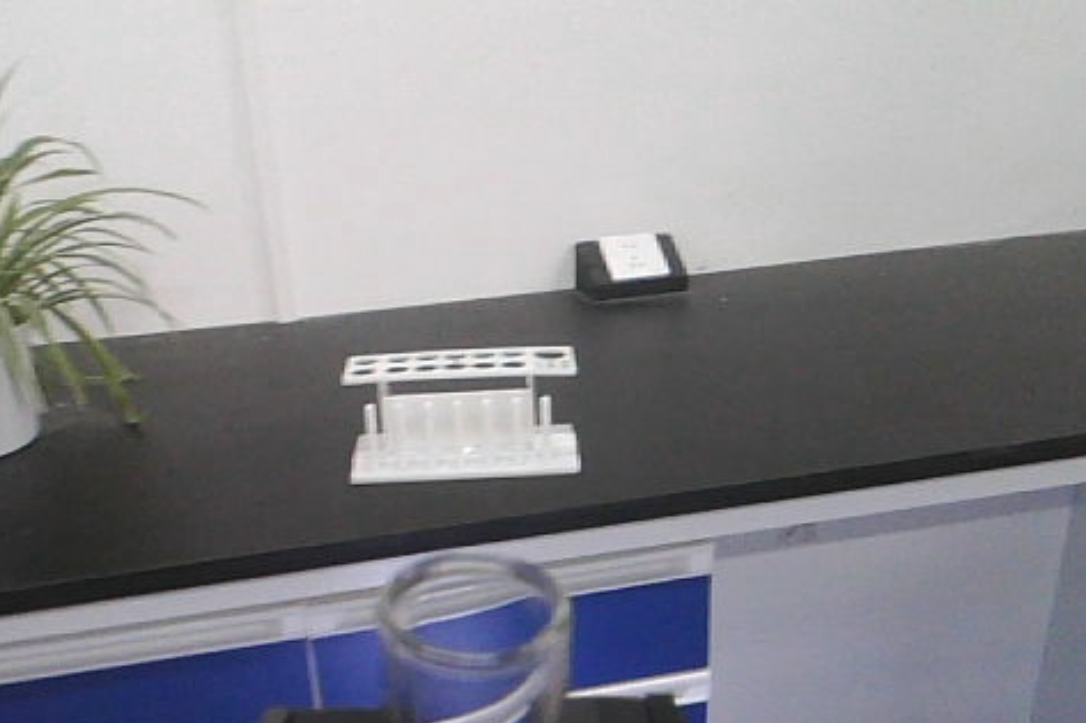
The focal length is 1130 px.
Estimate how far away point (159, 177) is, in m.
1.47
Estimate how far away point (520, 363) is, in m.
1.05
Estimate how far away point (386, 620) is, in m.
0.11
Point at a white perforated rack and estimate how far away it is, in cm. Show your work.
Location: (439, 434)
Edge pixels: (458, 349), (463, 477)
Apparent size = sqrt((463 - 458)^2 + (477 - 349)^2) = 128 px
Physical size: about 12.4 cm
Distance from the camera = focal length * physical size / apparent size = 1130 * 12.4 / 128 = 109.5 cm
